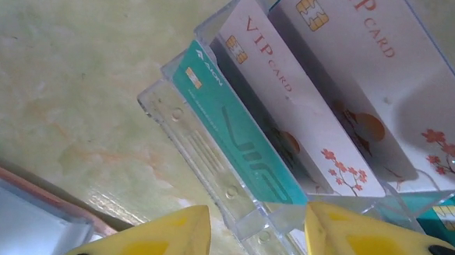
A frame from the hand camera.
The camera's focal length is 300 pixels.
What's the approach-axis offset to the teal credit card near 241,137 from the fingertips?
52 mm
